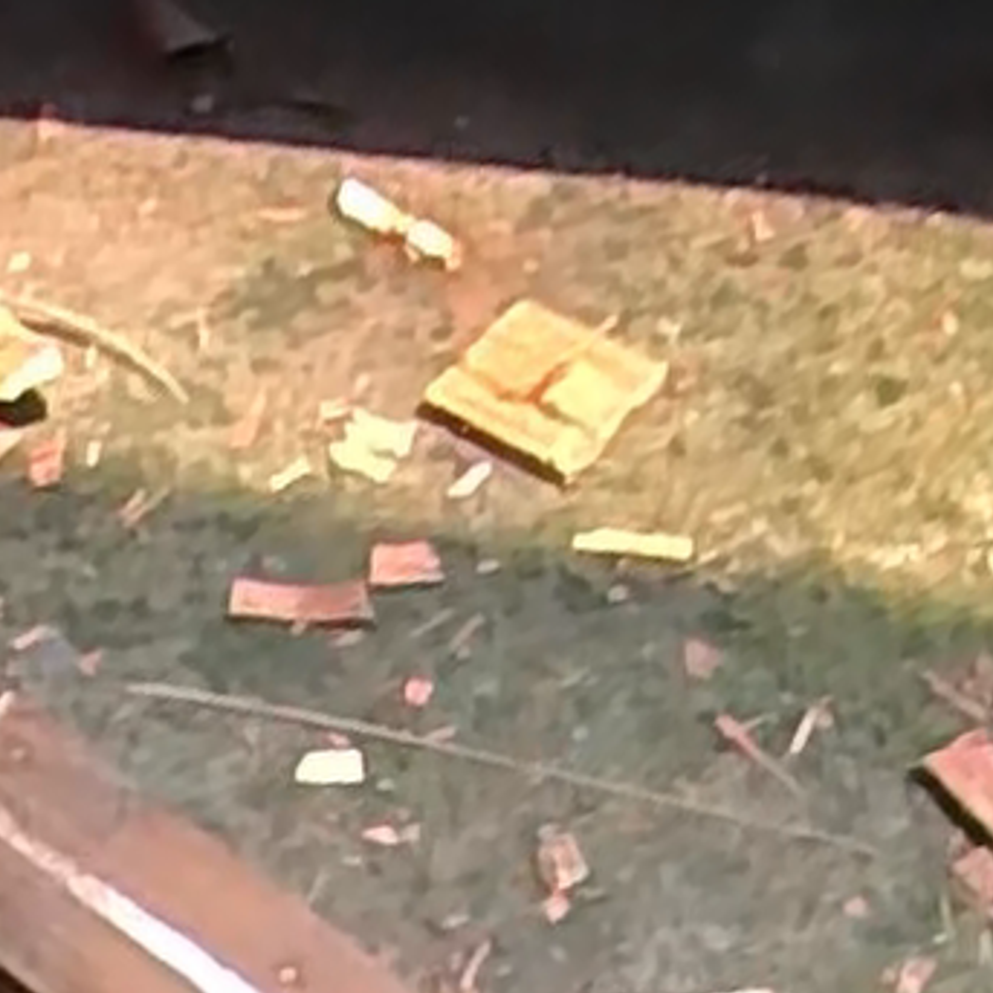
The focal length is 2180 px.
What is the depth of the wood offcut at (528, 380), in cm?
72.5
